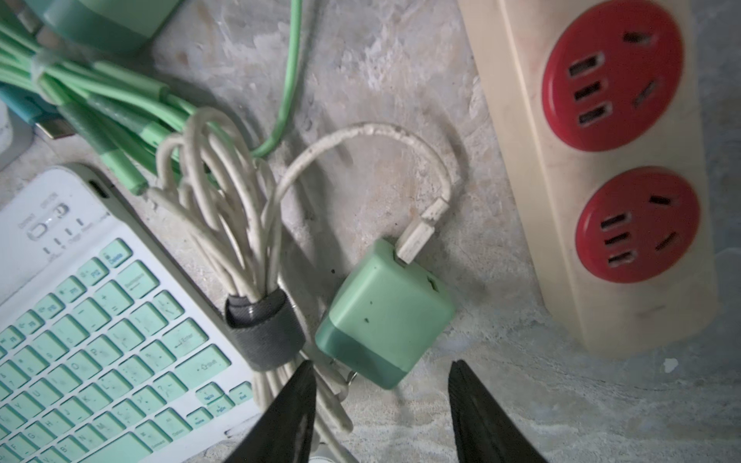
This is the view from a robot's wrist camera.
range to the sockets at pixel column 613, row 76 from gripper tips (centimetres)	11.6
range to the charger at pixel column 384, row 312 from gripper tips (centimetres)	2.1
